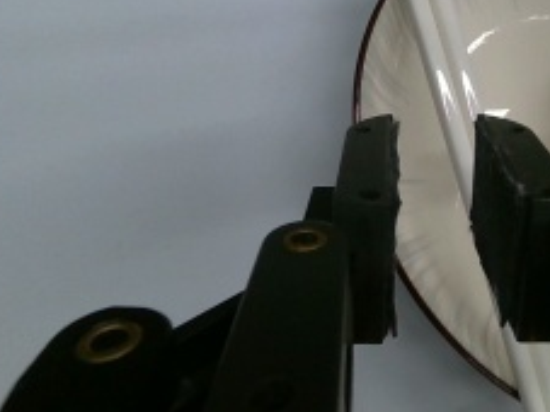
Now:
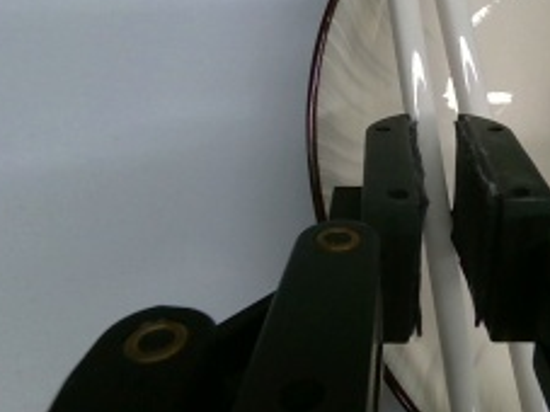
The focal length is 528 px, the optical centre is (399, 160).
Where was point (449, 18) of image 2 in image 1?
[450, 49]
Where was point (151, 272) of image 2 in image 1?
[239, 257]
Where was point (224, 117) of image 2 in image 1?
[283, 137]
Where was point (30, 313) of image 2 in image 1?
[153, 291]
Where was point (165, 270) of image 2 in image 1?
[249, 255]
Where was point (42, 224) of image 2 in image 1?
[156, 224]
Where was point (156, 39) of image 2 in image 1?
[227, 81]
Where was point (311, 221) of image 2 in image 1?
hidden
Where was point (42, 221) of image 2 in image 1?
[156, 223]
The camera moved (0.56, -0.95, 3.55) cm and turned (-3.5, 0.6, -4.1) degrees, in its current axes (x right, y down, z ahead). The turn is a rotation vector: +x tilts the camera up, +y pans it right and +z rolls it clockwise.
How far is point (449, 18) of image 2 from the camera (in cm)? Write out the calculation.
In image 1: (450, 49)
Lens distortion: small
Corrected for the turn = (450, 49) rotated by (3.5, -0.6, 4.1) degrees = (454, 19)
Disparity in x = 454 - 449 = 5 px, too small to triangulate
Estimated depth ≈ 11.3 cm
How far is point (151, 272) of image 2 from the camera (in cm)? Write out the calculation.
In image 1: (239, 257)
Lens distortion: small
Corrected for the turn = (239, 257) rotated by (3.5, -0.6, 4.1) degrees = (229, 213)
Disparity in x = 229 - 151 = 78 px
Pixels from centre = 229 - 399 = -170 px
Depth = (focal length * move right - pixels from centre * move ahead) / disparity = (528 * 0.56 - (-170) * 3.55) / 78 = (295.68 - (-603.5)) / 78 = 899.18 / 78 = 11.5 cm
